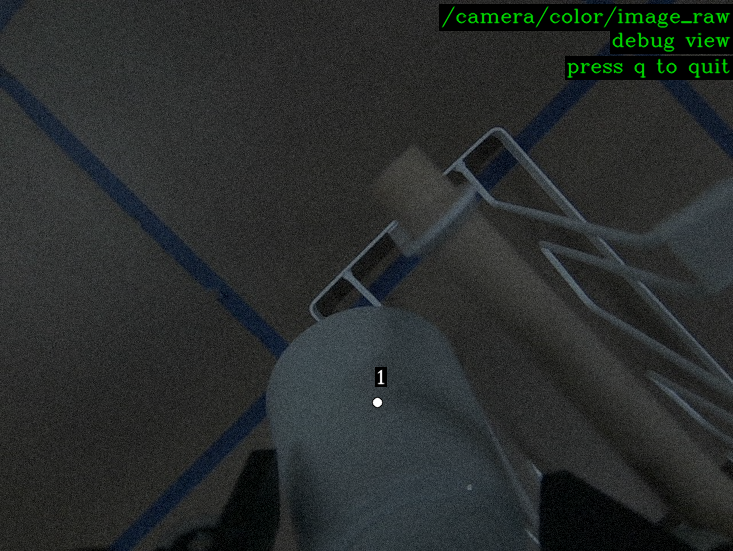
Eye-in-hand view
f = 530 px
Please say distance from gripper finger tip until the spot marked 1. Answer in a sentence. From the fingertips, the distance to the spot marked 1 comes to 0.028 metres.
